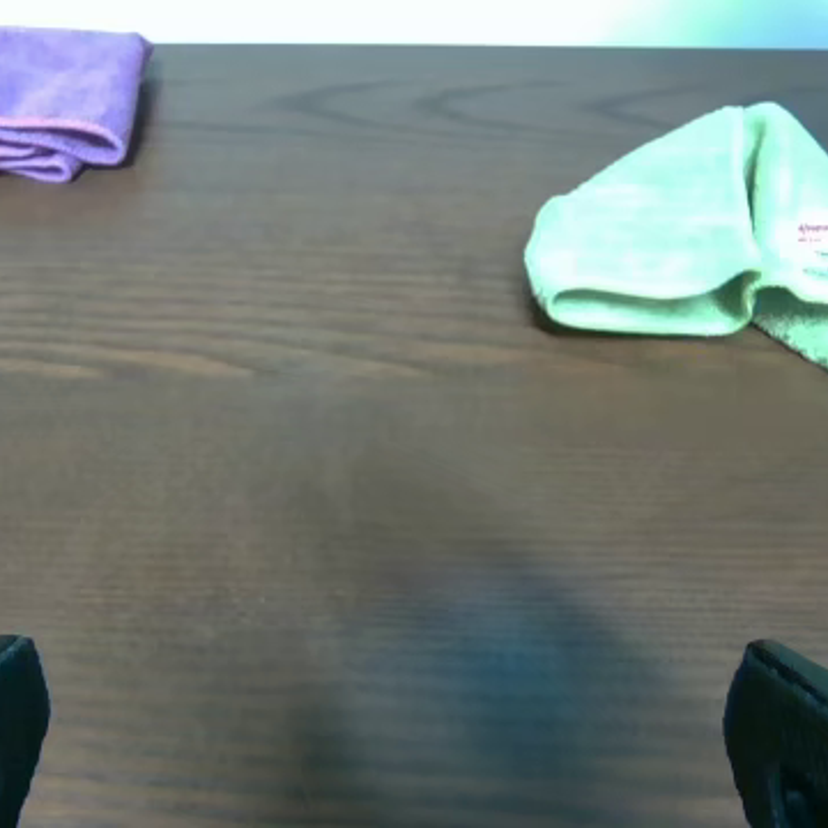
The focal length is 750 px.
### Need to know: does aligning with the purple cloth seen at (14, 104) require a leftward move of the jaws?
yes

### does the tool need to go right to center on the green cloth seen at (704, 226)
yes

### The green cloth seen at (704, 226): how far in front of the fingers, along the direction the hand points? A rough figure will do.
0.24 m

### How far ahead along the tool axis is the purple cloth seen at (14, 104) from the TCP? A rough figure will do.
0.36 m

